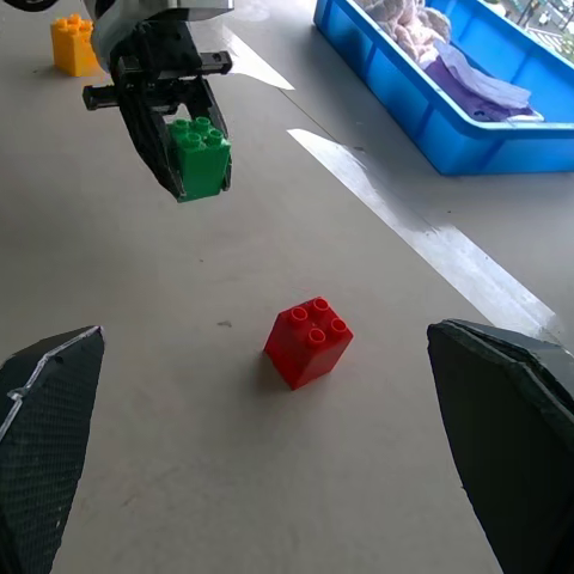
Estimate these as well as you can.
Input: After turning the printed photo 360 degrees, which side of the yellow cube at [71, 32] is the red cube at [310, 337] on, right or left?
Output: right
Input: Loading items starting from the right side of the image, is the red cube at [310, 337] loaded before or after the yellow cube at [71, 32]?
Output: before
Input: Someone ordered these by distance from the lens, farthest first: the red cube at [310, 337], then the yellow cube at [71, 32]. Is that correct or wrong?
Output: wrong
